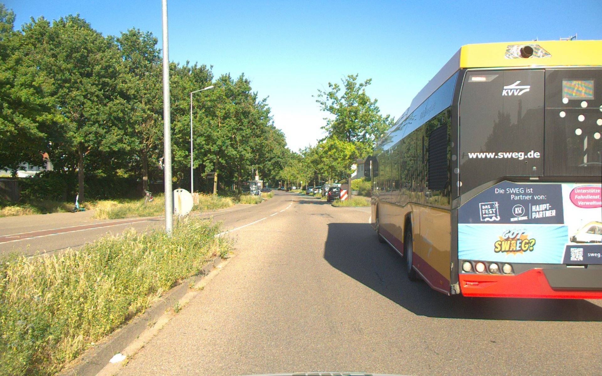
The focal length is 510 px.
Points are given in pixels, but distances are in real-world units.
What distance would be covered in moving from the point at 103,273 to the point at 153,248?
2.43 meters

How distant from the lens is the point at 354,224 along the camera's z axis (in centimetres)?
2154

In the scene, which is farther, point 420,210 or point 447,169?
point 420,210

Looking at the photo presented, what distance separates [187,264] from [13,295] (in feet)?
11.7

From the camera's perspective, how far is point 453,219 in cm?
560

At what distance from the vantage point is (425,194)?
7.58 m

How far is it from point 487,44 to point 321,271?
5.27 m

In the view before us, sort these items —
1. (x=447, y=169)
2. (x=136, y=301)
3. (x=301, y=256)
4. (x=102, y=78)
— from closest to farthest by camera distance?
(x=136, y=301)
(x=447, y=169)
(x=301, y=256)
(x=102, y=78)

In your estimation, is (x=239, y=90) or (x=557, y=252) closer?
(x=557, y=252)

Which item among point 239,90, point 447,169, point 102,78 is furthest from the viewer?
point 239,90

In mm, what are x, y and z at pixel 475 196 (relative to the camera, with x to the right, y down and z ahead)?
(1759, 113, 5266)

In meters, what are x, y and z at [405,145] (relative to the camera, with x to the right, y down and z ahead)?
(1.86, -0.70, 9.50)

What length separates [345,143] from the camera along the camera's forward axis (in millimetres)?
41726

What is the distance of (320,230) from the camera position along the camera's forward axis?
18.4m

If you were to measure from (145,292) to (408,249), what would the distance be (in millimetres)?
4882

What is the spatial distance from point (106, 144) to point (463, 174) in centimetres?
3301

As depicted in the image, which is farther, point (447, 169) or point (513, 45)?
point (447, 169)

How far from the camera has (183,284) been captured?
737cm

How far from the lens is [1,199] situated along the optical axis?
32963 millimetres

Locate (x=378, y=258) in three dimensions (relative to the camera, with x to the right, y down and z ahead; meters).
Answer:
(1.59, 1.55, 11.10)

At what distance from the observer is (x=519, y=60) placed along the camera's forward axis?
5205 mm

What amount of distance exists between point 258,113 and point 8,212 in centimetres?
2124

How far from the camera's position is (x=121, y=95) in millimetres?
39527
